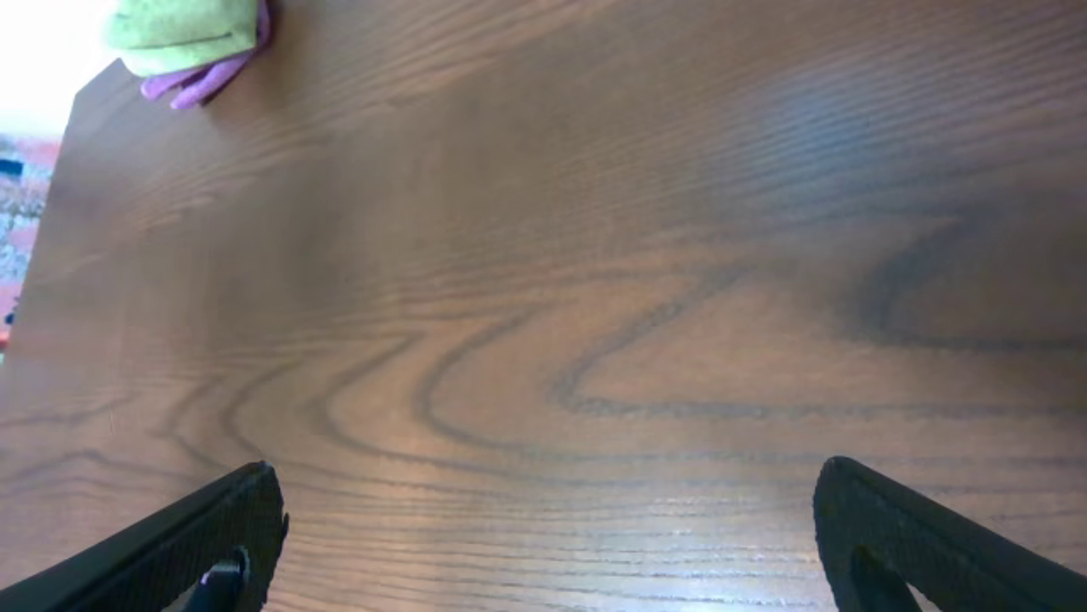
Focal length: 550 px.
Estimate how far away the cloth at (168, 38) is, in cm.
49.8
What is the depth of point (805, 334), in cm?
22.4
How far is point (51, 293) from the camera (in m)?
0.725
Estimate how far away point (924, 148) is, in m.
0.217
